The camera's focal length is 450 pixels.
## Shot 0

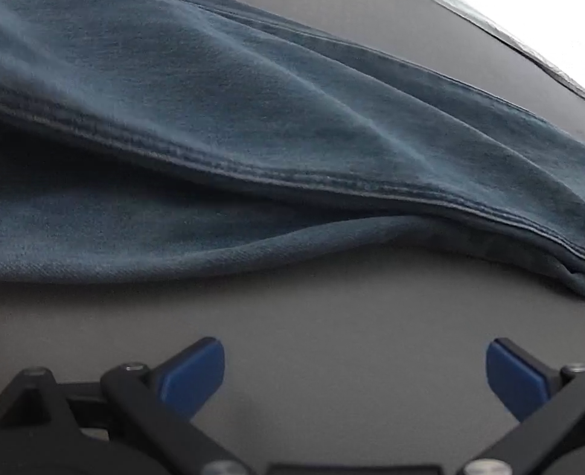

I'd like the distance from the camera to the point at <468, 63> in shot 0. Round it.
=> 0.53 meters
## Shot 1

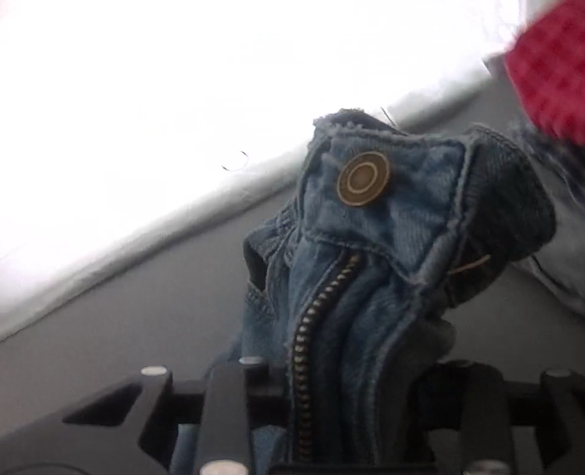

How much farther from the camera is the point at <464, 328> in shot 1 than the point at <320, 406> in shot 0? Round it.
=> 0.08 meters
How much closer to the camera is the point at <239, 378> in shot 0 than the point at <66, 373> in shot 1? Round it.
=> 0.21 meters
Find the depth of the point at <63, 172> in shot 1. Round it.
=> 0.43 meters
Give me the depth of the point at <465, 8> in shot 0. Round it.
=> 0.65 meters
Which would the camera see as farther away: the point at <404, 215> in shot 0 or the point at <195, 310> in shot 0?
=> the point at <404, 215> in shot 0
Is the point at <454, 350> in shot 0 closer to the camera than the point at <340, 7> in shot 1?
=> yes
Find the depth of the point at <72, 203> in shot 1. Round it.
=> 0.46 meters
